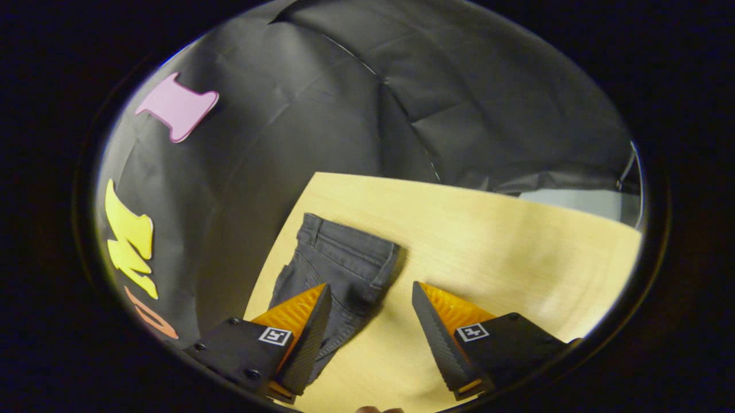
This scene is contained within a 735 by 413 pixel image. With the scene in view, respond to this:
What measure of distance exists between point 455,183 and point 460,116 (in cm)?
36.4

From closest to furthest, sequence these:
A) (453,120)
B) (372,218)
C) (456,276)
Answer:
(456,276) < (372,218) < (453,120)

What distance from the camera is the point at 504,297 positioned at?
0.299 ft

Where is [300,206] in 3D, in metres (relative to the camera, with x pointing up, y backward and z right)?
(0.014, -0.471, -0.183)

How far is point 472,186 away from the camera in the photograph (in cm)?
77.7

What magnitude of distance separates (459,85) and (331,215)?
62.0 cm

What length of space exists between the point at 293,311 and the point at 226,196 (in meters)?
0.421

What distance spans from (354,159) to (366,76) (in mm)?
343

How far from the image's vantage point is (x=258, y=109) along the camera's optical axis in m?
0.357

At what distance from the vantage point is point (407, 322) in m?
0.130

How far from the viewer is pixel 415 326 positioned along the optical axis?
0.123m

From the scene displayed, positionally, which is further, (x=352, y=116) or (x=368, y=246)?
(x=352, y=116)

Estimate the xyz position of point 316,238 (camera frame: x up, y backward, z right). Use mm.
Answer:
(-42, -240, -71)

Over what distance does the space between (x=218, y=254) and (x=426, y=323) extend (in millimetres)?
512

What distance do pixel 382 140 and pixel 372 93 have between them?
0.195 meters

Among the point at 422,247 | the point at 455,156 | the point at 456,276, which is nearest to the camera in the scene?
the point at 456,276

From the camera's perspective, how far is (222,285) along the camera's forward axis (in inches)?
14.57

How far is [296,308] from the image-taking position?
0.096 metres

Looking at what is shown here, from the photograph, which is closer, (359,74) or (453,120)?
(359,74)

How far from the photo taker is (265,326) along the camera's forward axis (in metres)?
0.064

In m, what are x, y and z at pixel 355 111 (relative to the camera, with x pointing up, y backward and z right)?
(0.345, -0.490, -0.039)

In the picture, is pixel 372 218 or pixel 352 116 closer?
pixel 372 218

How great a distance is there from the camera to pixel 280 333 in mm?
61
